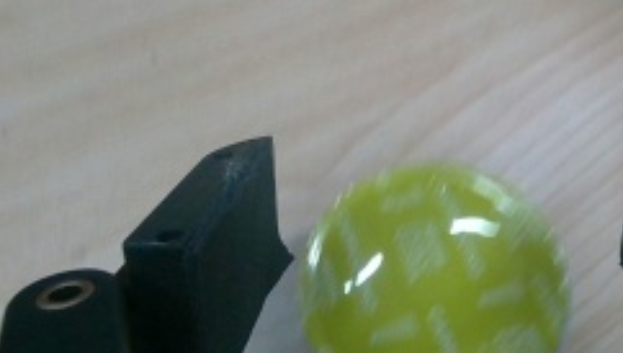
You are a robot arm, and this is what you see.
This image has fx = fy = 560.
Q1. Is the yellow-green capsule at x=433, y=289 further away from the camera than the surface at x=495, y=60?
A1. no

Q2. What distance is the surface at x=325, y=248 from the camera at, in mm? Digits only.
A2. 107

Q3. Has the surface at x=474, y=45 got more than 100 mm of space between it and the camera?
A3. yes

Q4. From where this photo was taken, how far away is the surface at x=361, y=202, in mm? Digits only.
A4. 119

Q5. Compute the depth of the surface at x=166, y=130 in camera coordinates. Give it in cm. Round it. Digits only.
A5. 18

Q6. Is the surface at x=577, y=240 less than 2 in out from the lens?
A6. no

